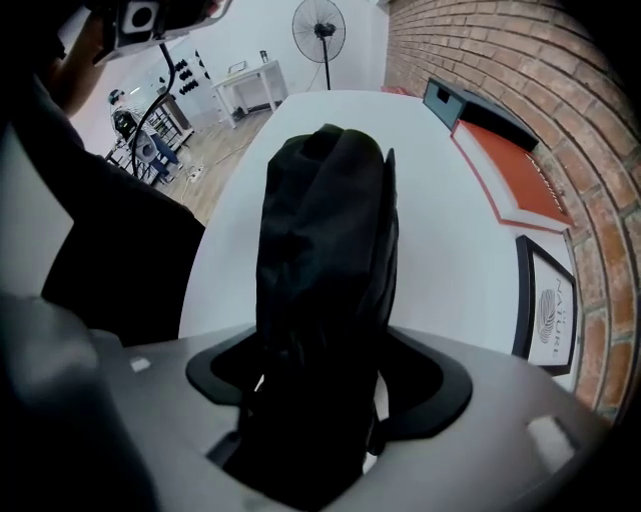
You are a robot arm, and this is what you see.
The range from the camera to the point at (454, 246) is 102 millimeters.
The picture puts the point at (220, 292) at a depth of 128 millimeters.
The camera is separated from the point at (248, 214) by 156 millimeters.
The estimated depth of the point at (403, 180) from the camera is 136 millimeters.
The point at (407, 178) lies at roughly 136 millimeters from the camera.
